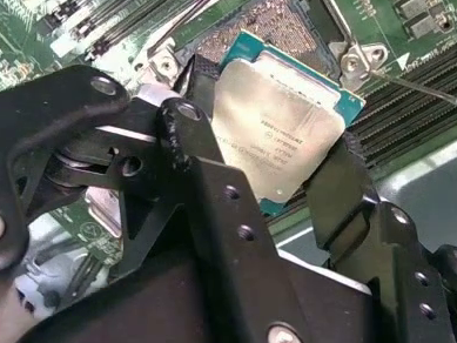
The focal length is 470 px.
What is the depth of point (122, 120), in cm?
11.0
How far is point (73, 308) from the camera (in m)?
0.065
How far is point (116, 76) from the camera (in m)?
0.219
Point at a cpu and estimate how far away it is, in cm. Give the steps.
Pixel: (286, 111)
Edge pixels: (217, 79), (321, 161)
Apparent span = sqrt((321 - 217)**2 + (161 - 79)**2) = 132 px
Physical span ~ 4.3 cm
Distance = focal length * physical span / apparent span = 470 * 4.3 / 132 = 15.3 cm
